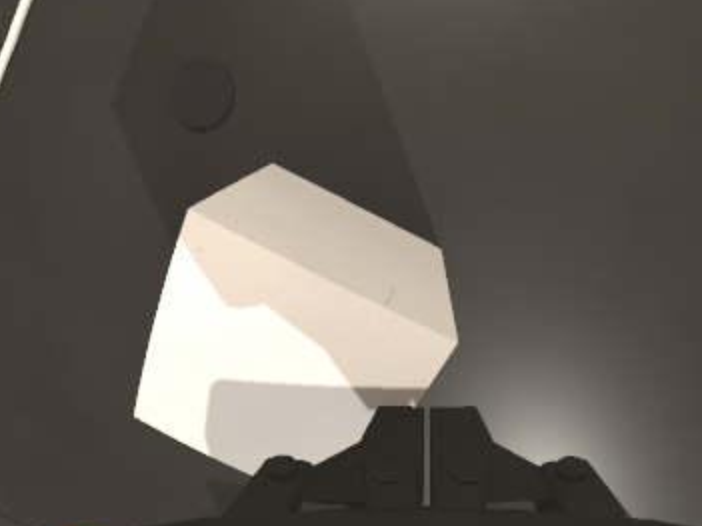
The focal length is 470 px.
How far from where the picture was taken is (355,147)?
12.3 cm

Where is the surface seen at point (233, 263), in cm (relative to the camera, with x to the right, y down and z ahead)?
(-2.1, 0.0, 8.0)

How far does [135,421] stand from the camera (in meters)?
0.168

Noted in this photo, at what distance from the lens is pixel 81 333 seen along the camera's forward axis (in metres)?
0.157

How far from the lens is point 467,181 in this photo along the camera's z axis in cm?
12.2

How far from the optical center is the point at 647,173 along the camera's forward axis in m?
0.114

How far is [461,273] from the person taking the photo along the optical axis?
0.131 m

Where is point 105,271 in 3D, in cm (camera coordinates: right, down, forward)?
(-8.4, 0.3, 14.6)

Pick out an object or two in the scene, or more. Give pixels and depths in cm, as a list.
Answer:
- block (291, 323): 8.3 cm

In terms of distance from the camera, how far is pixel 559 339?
5.29 inches

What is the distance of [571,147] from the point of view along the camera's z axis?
0.376 feet
